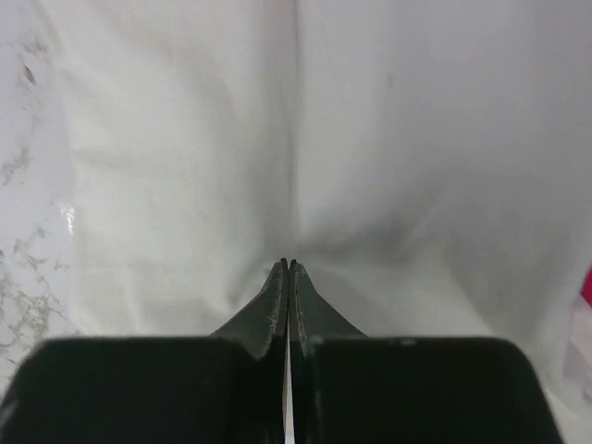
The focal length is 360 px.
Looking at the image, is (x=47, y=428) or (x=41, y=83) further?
(x=41, y=83)

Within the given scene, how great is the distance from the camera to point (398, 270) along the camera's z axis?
0.214 m

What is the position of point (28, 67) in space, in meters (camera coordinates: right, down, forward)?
(-0.195, -0.114, 0.263)

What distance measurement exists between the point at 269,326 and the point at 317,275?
0.133 meters

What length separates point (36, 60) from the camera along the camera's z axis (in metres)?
0.261

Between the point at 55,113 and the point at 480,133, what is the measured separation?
0.289 metres

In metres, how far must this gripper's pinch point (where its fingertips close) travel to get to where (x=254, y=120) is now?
0.097

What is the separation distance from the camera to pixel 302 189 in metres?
0.214

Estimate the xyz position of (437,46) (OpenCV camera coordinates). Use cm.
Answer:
(7.5, -9.2, 18.7)

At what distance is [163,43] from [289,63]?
0.072m

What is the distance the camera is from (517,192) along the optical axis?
7.71 inches

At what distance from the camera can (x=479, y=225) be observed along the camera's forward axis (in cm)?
20.3

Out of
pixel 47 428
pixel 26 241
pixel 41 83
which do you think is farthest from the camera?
pixel 26 241

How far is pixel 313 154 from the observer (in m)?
0.210

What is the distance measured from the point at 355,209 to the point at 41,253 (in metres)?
0.260

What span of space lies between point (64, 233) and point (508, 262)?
0.318 m

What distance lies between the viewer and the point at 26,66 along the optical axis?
263 millimetres

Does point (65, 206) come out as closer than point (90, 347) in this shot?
No

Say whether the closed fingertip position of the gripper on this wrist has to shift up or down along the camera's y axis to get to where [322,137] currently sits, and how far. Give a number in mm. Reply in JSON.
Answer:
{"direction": "up", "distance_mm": 70}

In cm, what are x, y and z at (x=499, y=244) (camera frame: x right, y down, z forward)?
(11.6, 1.2, 20.3)

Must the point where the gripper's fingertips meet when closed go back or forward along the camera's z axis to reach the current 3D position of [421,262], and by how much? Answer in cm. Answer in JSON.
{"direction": "forward", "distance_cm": 6.3}

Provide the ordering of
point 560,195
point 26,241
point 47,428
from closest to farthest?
point 47,428 → point 560,195 → point 26,241

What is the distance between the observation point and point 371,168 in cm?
20.5

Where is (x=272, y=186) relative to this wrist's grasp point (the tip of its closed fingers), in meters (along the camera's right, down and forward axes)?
(-0.011, -0.042, 0.062)

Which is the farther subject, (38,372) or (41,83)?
(41,83)

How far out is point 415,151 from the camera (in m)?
0.200

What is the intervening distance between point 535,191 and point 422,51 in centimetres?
9.7
